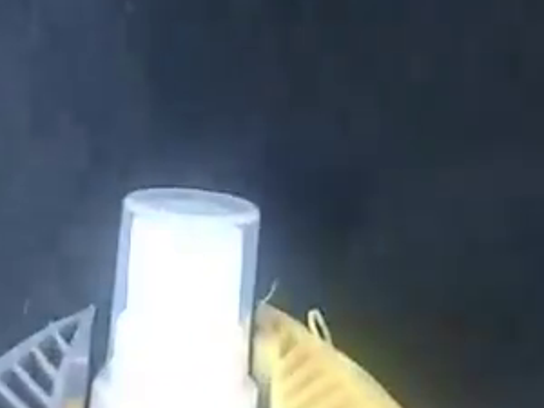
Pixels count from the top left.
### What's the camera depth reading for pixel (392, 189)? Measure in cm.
14.6 centimetres.

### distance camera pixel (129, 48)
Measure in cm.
13.0 centimetres.

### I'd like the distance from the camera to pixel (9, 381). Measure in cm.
10.8 centimetres.

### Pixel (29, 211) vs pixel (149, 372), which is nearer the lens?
Pixel (149, 372).

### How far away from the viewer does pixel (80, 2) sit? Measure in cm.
12.6 centimetres.

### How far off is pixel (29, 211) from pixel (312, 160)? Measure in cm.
5.1 centimetres.

